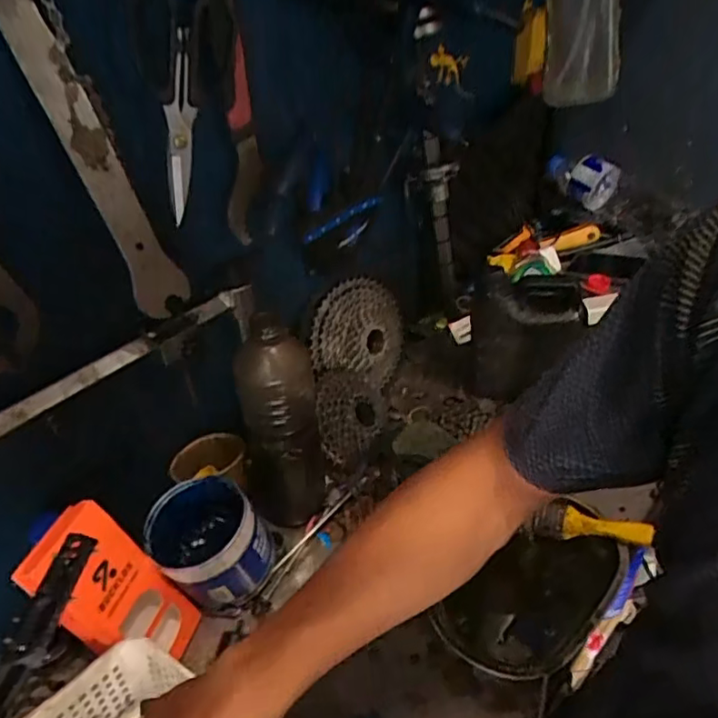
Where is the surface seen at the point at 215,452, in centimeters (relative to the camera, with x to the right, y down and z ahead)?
(-16.4, 10.7, 67.1)

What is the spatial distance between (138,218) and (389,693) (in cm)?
46.5

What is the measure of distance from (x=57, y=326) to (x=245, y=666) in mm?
308

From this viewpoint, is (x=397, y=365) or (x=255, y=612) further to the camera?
(x=397, y=365)

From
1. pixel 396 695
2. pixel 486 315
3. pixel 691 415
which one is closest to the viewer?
pixel 691 415

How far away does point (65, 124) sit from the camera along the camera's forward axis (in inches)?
16.93

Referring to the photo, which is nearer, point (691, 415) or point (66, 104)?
point (691, 415)

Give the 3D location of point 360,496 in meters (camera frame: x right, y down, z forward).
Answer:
(0.002, 0.160, 0.682)

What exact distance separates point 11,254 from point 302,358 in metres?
0.25

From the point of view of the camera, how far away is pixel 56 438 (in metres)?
0.51

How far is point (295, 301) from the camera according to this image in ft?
2.41

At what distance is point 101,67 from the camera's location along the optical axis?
1.485ft

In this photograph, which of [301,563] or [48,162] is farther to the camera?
[301,563]

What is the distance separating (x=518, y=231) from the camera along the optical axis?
1027mm

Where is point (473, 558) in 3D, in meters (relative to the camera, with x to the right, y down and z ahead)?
(0.083, 0.144, 0.423)

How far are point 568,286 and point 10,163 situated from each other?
57.0 centimetres

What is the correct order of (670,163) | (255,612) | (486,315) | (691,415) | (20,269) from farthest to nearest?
(670,163)
(486,315)
(255,612)
(20,269)
(691,415)

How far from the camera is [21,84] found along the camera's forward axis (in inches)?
16.24

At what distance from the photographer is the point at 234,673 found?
1.197 feet

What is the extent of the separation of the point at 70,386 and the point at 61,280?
9.0cm

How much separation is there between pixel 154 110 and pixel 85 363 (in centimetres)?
22.1

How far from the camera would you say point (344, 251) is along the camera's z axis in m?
0.70

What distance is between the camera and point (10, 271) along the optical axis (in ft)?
1.49
